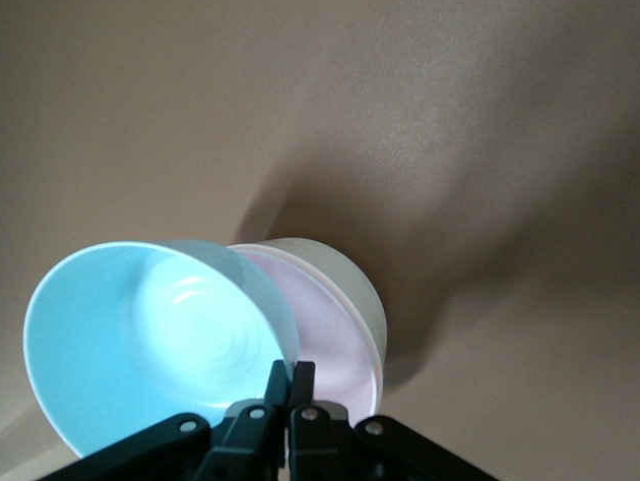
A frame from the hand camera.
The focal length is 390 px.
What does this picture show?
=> A black gripper is at a light blue cup or bowl, with a paler one right beside it, against a plain beige-brown surface.
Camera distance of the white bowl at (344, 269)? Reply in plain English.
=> The depth is 201 mm.
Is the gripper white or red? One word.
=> Black
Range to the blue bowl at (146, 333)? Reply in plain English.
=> About 200 mm from the camera.
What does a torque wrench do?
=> It tightens a bolt or nut to a set torque.
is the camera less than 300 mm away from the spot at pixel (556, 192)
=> yes
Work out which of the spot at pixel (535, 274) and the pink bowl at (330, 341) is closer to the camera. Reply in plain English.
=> The spot at pixel (535, 274), it seems.
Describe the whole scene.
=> A light blue round container and a pale, pinkish-white one sit close together on a plain beige-brown surface. A black gripper with visible screws reaches in from the bottom edge. Bright light shines into the blue container, and dark shadows fall across the surface to the right.
